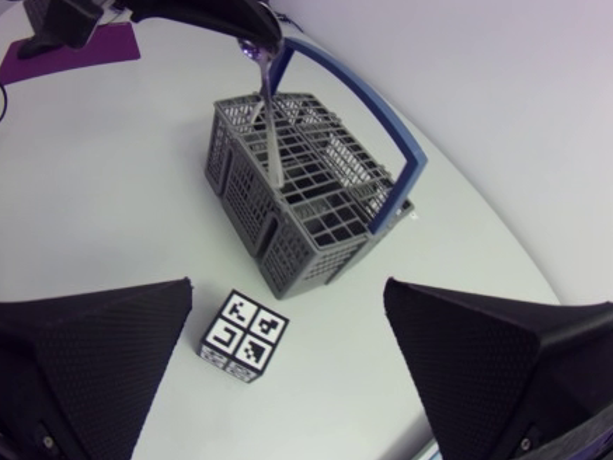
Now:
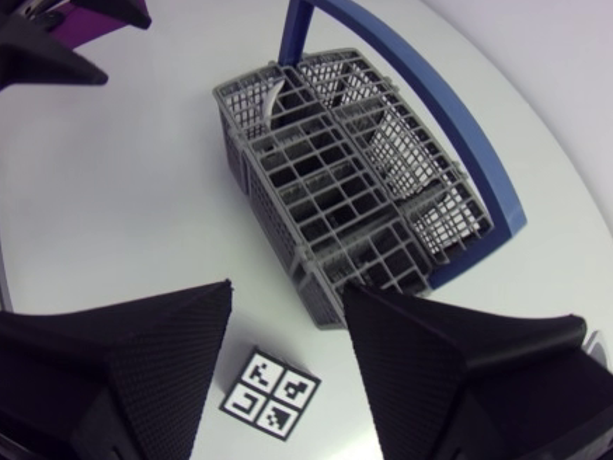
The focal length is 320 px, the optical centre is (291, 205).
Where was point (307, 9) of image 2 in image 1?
[289, 56]
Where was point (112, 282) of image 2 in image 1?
[96, 250]
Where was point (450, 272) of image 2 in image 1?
[384, 211]
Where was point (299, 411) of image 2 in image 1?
[272, 345]
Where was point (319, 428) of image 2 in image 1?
[284, 390]
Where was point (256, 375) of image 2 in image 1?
[234, 311]
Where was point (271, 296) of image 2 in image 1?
[237, 271]
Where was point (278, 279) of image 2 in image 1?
[243, 259]
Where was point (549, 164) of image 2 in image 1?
[463, 200]
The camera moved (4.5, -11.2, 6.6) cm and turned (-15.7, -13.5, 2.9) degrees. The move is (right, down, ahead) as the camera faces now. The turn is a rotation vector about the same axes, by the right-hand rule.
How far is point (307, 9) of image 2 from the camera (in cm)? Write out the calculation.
Same point in image 1: (289, 56)
Lens distortion: too large to triangulate
Depth ≈ 19.9 cm
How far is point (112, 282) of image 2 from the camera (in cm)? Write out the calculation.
Same point in image 1: (96, 250)
Lens distortion: too large to triangulate
Depth ≈ 28.9 cm
